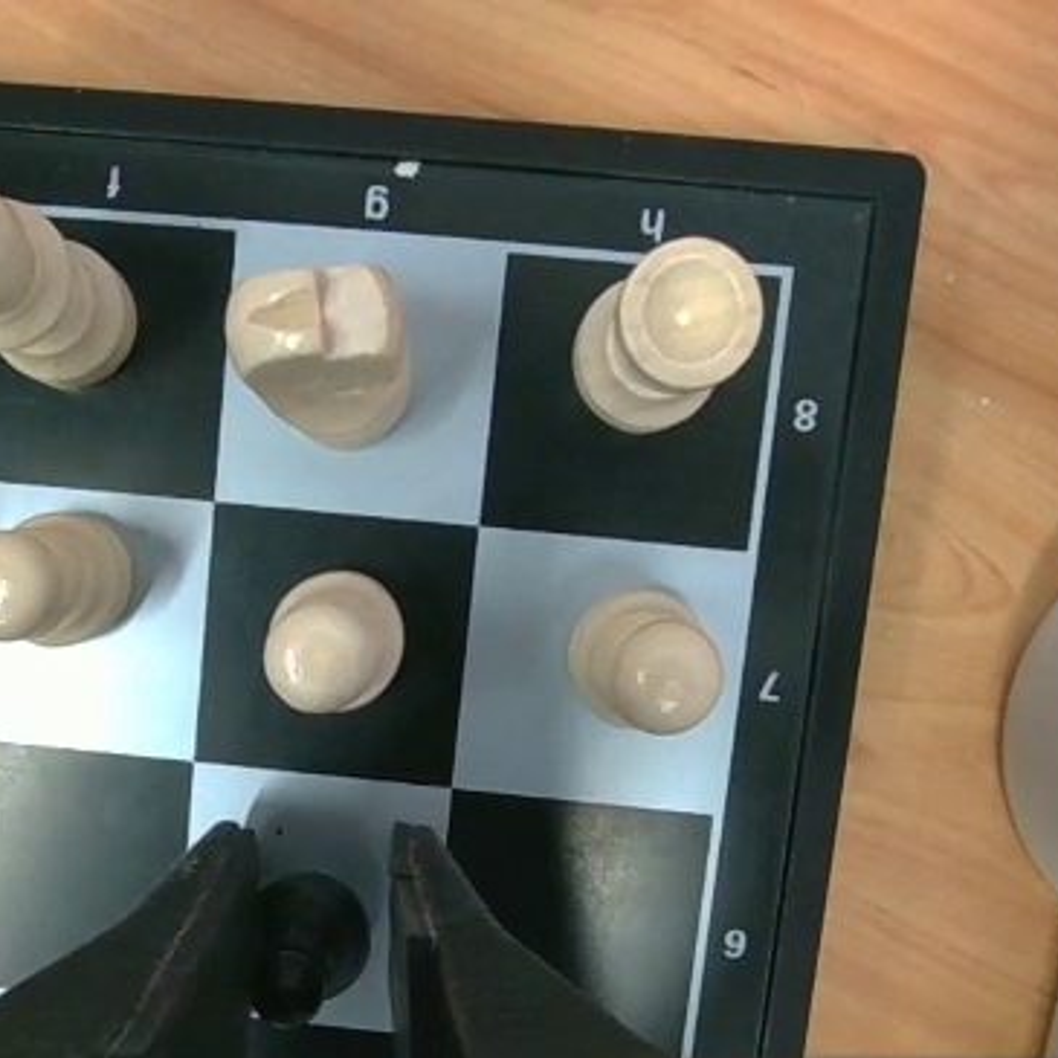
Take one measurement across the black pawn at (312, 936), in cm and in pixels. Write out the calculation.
Physical size ~ 1.8 cm
Edge pixels: (305, 1021), (318, 874)
Size in the image = sqrt((318 - 305)**2 + (1021 - 874)**2) = 148 px
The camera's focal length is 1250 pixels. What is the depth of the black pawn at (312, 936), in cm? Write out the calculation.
Distance = focal length * physical size / size in the image = 1250 * 1.8 / 148 = 15.2 cm
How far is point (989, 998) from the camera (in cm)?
16.7
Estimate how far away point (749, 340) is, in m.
0.115
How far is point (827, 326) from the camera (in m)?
0.143
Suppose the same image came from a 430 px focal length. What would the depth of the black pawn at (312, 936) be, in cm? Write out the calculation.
Distance = focal length * physical size / size in the image = 430 * 1.8 / 148 = 5.2 cm
